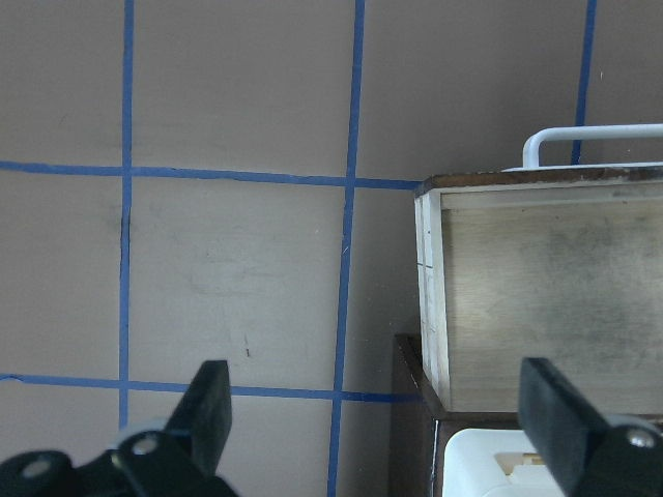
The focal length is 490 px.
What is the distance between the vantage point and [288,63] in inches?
19.93

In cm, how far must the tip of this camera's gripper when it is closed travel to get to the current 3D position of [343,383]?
39.5

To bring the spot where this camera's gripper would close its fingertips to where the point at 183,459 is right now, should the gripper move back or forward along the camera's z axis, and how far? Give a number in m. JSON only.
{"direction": "back", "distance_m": 0.064}

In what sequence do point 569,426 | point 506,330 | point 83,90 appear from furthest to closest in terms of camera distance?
point 83,90
point 506,330
point 569,426

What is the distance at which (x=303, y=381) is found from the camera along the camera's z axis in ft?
1.76

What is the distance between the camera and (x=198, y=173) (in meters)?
0.52

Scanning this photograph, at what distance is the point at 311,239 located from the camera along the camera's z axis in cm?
52.3

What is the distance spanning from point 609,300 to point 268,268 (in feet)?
1.07

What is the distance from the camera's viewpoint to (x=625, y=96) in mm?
511

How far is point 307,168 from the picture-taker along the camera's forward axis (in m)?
0.52

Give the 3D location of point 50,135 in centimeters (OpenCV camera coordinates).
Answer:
(-30.6, -11.9, 51.1)

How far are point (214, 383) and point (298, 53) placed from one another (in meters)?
0.45

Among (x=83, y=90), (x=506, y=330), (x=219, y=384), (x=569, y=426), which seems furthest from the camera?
(x=83, y=90)

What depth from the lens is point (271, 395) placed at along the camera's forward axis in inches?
21.22

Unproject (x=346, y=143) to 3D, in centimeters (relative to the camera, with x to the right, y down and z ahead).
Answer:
(0.7, -11.0, 51.4)

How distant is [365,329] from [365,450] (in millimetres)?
139

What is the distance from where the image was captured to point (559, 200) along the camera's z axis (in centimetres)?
39.6

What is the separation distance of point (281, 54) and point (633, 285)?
39.9 cm

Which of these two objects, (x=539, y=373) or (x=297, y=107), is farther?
(x=297, y=107)

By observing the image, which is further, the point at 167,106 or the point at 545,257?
the point at 167,106

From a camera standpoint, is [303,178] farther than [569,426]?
Yes

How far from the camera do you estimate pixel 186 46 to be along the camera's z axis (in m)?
0.50

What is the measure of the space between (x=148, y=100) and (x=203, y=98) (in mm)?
58

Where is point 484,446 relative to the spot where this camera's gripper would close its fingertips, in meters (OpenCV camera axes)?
(0.078, 0.085, 0.141)

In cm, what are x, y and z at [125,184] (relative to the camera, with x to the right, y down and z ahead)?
(-22.8, -6.7, 51.7)

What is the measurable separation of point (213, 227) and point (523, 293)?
317mm

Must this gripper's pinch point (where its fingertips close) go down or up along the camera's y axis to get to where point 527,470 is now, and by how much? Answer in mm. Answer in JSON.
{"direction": "down", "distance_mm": 89}
